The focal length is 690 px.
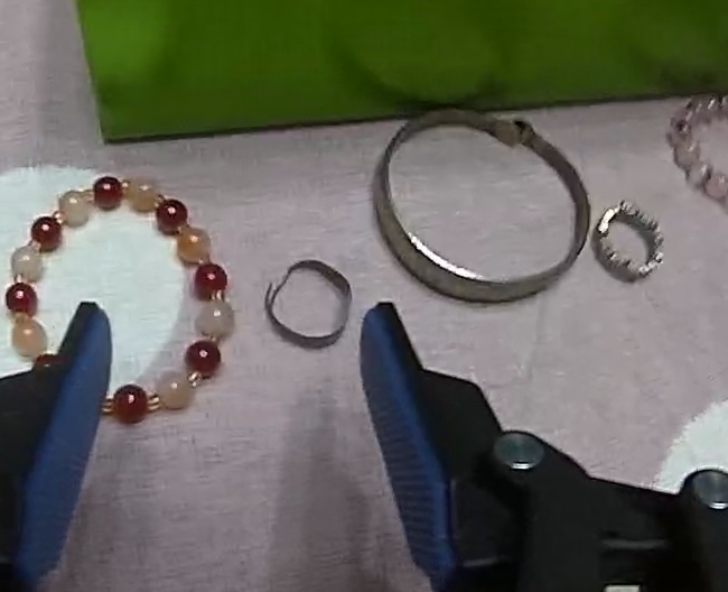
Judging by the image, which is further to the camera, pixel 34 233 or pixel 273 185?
pixel 273 185

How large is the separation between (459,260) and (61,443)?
0.12 meters

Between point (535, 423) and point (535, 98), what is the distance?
0.10 m

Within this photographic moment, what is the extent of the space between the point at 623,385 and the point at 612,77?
0.311 feet

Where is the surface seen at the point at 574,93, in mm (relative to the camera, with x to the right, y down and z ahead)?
(67, -59, 202)

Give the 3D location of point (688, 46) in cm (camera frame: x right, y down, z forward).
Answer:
(10.7, -7.2, 19.4)

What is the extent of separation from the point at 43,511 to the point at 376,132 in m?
0.14

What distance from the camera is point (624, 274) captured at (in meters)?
0.18

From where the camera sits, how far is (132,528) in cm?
13.4

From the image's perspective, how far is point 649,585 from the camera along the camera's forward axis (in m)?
0.08

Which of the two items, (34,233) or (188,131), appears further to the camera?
(188,131)

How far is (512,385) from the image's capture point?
0.17 meters

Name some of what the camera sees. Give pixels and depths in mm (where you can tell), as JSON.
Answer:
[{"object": "studded ring", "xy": [647, 257]}, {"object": "silver bangle", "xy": [468, 279]}, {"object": "small plain ring", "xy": [283, 318]}, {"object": "green box", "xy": [457, 16], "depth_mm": 159}, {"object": "red-and-peach bead bracelet", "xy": [211, 279]}]

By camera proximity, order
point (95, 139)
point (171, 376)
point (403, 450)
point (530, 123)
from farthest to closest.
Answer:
point (530, 123), point (95, 139), point (171, 376), point (403, 450)

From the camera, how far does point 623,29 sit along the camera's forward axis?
0.18 metres

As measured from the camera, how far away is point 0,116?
170 millimetres

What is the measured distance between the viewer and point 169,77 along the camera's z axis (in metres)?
0.15

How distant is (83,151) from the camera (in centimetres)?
17.0
